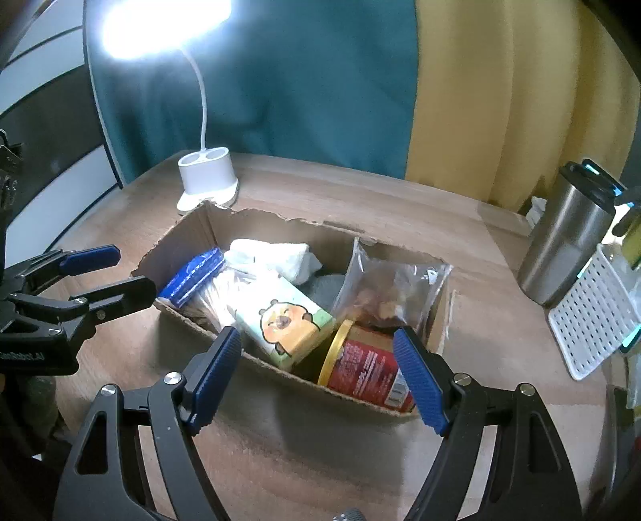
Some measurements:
gold lid in frame	Y.
direct distance the blue packet near (192, 277)–pixel (308, 142)	35 centimetres.
depth at the cartoon-bear tissue pack	15 centimetres.
